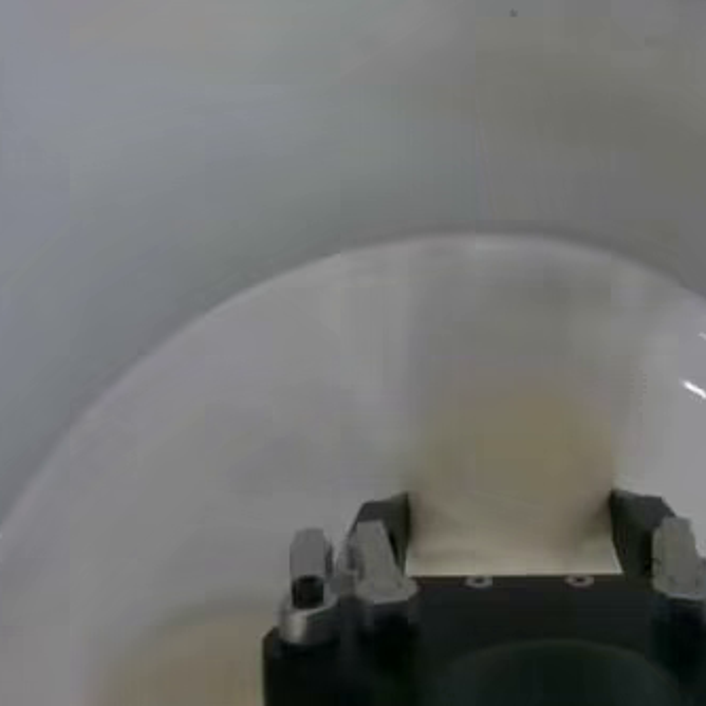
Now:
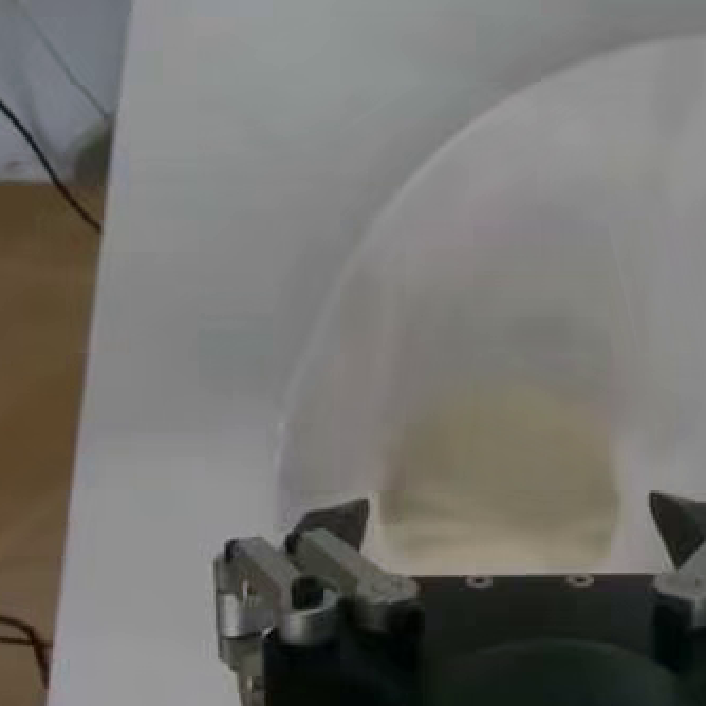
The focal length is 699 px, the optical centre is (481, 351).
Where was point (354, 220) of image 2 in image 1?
[34, 455]
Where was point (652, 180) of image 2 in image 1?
[363, 381]
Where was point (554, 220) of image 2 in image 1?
[260, 434]
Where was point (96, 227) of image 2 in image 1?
out of view
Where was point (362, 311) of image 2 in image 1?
[40, 564]
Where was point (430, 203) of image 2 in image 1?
[107, 439]
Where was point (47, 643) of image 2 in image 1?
out of view
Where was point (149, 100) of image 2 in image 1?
out of view
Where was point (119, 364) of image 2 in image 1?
out of view
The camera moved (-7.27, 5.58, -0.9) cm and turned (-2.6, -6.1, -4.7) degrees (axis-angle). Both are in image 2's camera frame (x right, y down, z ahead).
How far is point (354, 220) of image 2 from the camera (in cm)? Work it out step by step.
Match in image 1: (34, 455)
Lens distortion: small
Corrected for the turn = (34, 455) rotated by (2.6, 6.1, 4.7) degrees = (129, 386)
Parallax in x = 129 − 354 = -225 px
Pixels from centre = 129 − 481 = -352 px
Depth = (focal length × move right − pixels from centre × move ahead) ÷ parallax = (699 × (-7.27) − (-352) × (-0.9)) ÷ (-225) = (-5081.73 − 316.8) ÷ (-225) = -5398.53 ÷ (-225) = 24.0 cm
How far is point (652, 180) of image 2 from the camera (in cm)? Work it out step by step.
Match in image 1: (363, 381)
Lens distortion: small
Corrected for the turn = (363, 381) rotated by (2.6, 6.1, 4.7) degrees = (438, 342)
Parallax in x = 438 − 652 = -214 px
Pixels from centre = 438 − 481 = -43 px
Depth = (focal length × move right − pixels from centre × move ahead) ÷ parallax = (699 × (-7.27) − (-43) × (-0.9)) ÷ (-214) = (-5081.73 − 38.7) ÷ (-214) = -5120.43 ÷ (-214) = 23.9 cm
